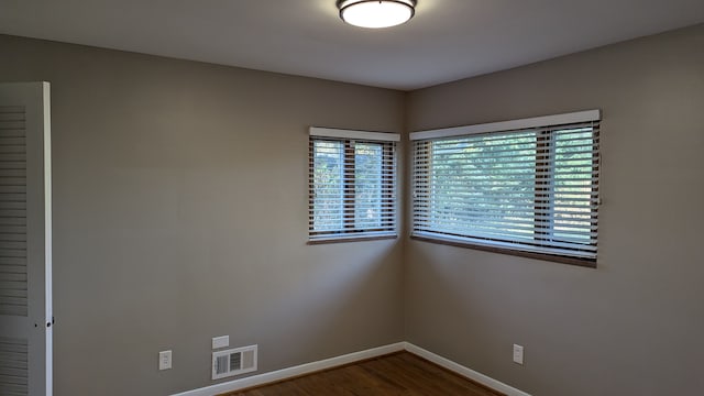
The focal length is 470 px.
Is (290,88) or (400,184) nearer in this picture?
(290,88)

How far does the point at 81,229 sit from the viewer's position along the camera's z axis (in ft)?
9.75

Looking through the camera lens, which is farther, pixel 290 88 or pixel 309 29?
pixel 290 88

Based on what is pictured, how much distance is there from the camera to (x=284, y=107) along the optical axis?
146 inches

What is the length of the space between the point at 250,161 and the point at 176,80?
755 millimetres

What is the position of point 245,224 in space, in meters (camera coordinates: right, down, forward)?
(-0.80, 0.20, 3.56)

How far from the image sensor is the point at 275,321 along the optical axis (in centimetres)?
373

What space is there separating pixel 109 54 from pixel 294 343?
2495 millimetres

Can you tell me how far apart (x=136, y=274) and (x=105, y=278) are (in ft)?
0.62

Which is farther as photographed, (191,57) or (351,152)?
(351,152)

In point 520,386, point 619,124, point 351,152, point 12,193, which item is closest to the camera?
point 12,193

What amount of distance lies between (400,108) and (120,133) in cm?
240

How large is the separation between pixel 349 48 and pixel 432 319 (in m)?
2.46

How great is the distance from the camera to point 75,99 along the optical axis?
9.59ft

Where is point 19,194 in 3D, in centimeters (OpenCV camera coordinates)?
(-166, -2, 237)

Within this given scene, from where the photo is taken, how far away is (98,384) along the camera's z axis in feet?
9.97

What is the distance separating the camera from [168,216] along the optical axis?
3.25m

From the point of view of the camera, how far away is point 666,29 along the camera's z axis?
8.42ft

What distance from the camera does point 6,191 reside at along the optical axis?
2373 millimetres

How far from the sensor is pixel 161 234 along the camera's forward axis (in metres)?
3.23

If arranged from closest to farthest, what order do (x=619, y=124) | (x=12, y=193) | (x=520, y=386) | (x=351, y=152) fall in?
(x=12, y=193) → (x=619, y=124) → (x=520, y=386) → (x=351, y=152)

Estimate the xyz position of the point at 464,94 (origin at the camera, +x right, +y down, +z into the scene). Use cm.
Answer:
(91, -84, 384)

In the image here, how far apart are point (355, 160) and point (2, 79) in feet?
8.25
